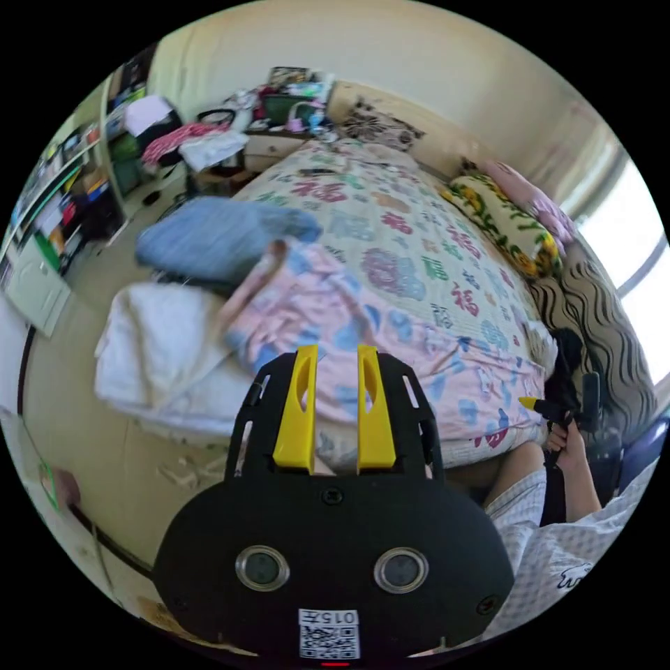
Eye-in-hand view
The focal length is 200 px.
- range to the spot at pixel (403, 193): 71.7 cm
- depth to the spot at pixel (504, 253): 83.4 cm
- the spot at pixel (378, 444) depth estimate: 6.6 cm
